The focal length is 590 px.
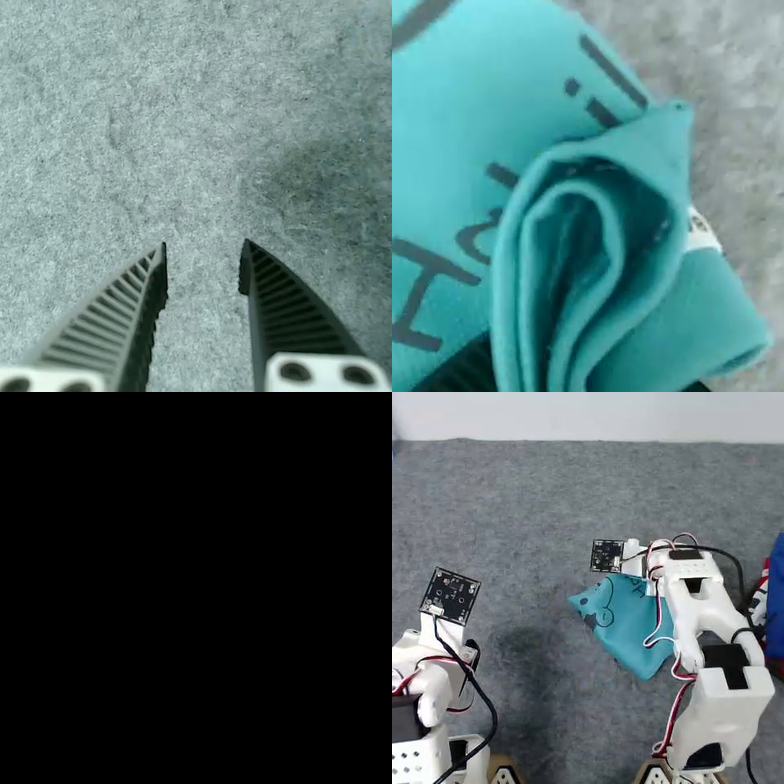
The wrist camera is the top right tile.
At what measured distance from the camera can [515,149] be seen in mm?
114

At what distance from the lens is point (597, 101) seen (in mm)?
114

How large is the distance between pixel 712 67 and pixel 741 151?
0.074 ft

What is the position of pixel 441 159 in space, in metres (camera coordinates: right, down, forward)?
(-0.027, -0.007, 0.111)

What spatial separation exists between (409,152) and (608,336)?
0.160 ft

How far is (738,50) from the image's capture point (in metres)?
0.138

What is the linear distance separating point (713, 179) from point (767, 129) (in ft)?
0.061

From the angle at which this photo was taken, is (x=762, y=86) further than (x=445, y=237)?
Yes

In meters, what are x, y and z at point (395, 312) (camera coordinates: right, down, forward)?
(-0.038, 0.023, 0.117)

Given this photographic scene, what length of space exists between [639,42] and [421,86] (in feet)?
0.156

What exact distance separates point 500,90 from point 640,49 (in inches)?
1.39

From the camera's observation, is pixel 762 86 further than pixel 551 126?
Yes

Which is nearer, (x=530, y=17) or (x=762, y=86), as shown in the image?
(x=530, y=17)

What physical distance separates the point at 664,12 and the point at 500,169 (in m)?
0.050

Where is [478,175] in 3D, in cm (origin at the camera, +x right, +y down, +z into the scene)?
(-2.1, -0.4, 11.4)

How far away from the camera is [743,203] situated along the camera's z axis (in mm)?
150

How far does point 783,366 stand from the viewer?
17.3 cm

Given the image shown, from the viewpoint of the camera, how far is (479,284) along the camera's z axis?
0.120 meters

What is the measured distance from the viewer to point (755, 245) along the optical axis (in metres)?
0.156

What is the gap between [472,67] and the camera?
4.24 inches

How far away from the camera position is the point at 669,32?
130mm
